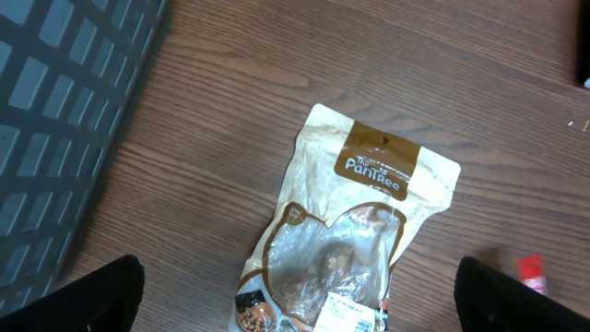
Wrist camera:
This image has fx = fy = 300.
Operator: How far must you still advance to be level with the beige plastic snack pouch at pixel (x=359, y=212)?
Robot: About 15.7 cm along the axis.
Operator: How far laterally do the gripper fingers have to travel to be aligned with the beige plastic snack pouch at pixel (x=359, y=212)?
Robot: 5.9 cm to the right, more or less.
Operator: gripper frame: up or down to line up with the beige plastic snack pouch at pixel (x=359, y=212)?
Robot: Move the gripper down.
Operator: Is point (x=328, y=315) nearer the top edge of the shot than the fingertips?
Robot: No.
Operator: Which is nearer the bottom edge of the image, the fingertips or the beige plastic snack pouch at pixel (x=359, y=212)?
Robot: The fingertips are closer to the bottom edge than the beige plastic snack pouch at pixel (x=359, y=212).
